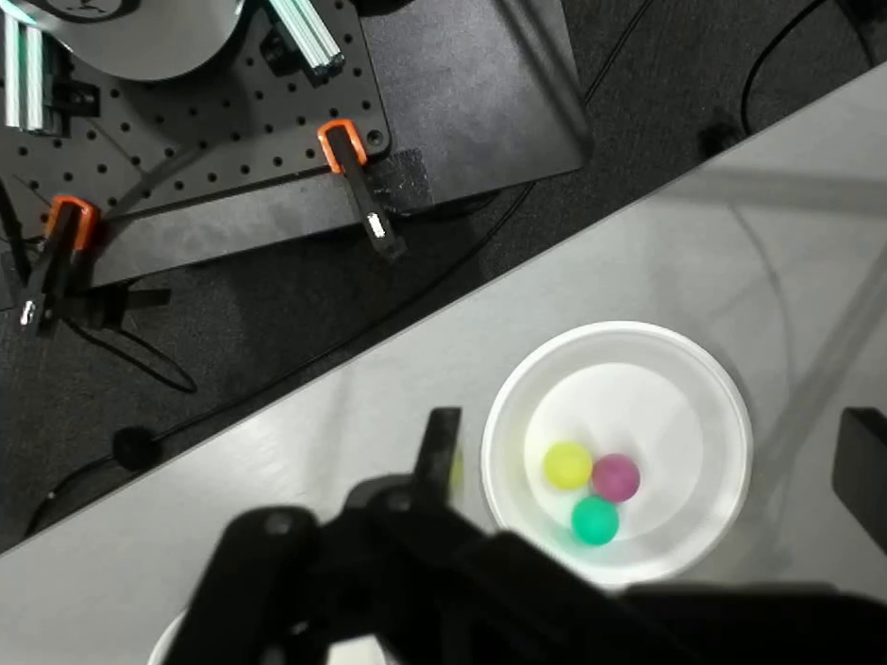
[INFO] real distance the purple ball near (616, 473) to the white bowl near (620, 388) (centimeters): 7.1
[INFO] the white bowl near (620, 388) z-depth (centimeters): 58.0
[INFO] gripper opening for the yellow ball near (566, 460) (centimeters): 3.9
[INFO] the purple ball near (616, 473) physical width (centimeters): 3.9
